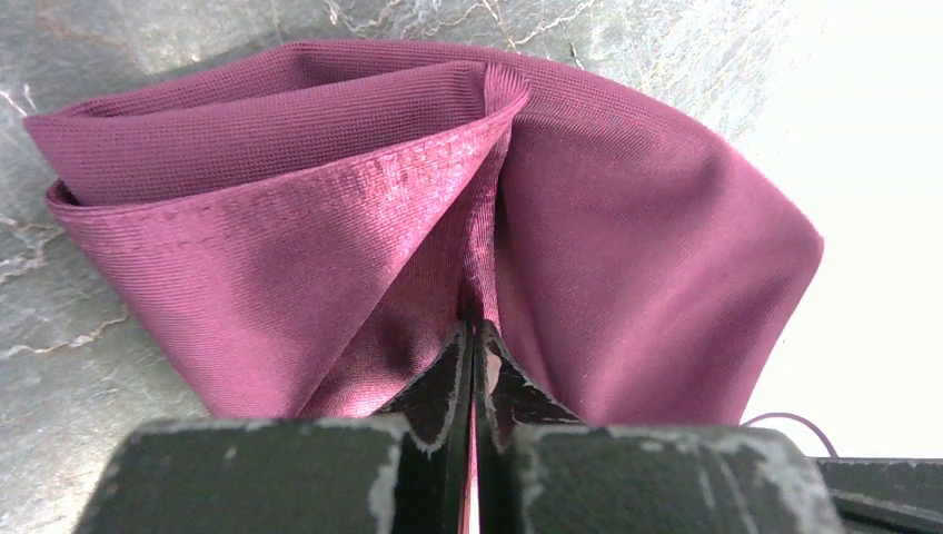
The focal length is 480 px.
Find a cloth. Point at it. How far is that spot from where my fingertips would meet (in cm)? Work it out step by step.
Where the fingertips would meet: at (472, 328), depth: about 14.9 cm
Cloth: at (331, 195), depth: about 7.6 cm
Ahead = object depth - fingertip depth = 7.6 - 14.9 = -7.3 cm
Right of the fingertips: about -2.1 cm
Down from the fingertips: about -3.0 cm
Total distance = sqrt(ahead^2 + right^2 + down^2) = sqrt((-7.3)^2 + (-2.1)^2 + (-3.0)^2) = 8.2 cm
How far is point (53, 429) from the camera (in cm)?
8.6
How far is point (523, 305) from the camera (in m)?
0.119
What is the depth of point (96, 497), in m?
0.031
